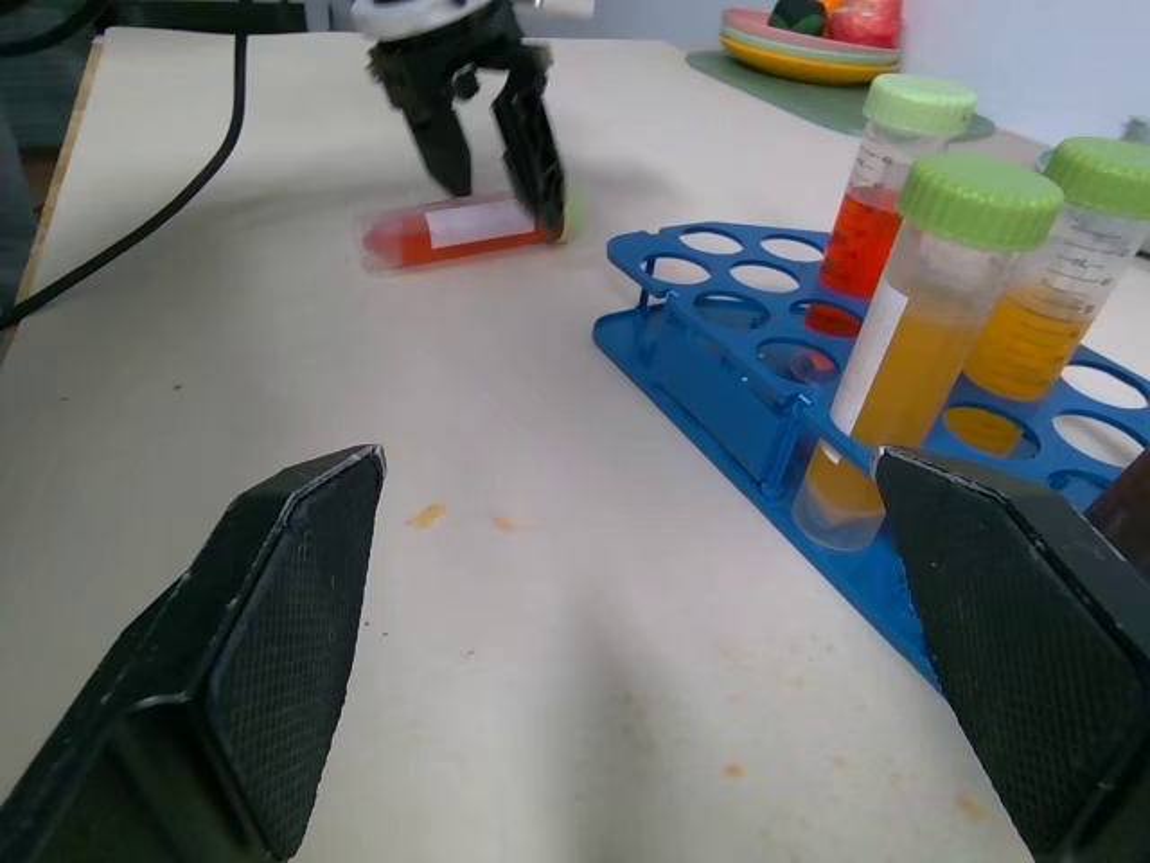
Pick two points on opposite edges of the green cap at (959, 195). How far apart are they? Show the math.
True span: about 3.3 cm
Endpoints: (906, 182), (1054, 219)
Span in pixels = sqrt((1054 - 906)^2 + (219 - 182)^2) = 153 px
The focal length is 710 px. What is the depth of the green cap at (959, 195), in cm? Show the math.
Distance = focal length * true span / span in pixels = 710 * 3.3 / 153 = 15.3 cm
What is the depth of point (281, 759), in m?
0.065
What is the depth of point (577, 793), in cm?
16.5
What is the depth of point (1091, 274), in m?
0.201
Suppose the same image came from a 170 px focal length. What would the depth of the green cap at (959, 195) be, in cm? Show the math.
Distance = focal length * true span / span in pixels = 170 * 3.3 / 153 = 3.7 cm
